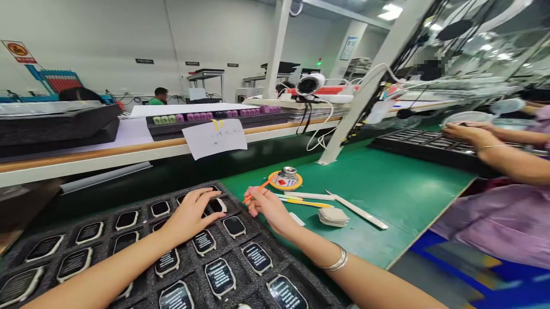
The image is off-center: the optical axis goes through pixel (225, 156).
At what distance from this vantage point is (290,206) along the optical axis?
36.7cm

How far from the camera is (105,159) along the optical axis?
245mm

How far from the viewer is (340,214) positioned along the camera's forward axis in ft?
1.010

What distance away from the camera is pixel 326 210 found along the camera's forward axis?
1.056 ft

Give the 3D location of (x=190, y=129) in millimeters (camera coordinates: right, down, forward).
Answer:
(-70, -71, 278)

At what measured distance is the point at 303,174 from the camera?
52.7cm

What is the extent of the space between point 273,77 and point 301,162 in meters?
0.576

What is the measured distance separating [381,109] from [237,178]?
57.1 cm

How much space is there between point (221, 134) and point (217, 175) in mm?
646

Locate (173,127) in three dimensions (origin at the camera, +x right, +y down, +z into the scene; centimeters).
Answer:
(-9.8, -7.5, 26.4)

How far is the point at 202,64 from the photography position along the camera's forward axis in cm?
273.8

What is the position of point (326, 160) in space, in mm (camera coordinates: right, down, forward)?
(433, 21, 587)

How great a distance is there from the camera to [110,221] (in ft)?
1.006

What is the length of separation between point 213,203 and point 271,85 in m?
0.792

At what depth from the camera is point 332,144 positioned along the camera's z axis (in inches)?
21.63

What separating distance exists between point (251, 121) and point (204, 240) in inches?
13.50

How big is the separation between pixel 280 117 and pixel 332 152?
0.362m

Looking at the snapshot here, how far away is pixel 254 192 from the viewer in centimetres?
29.3
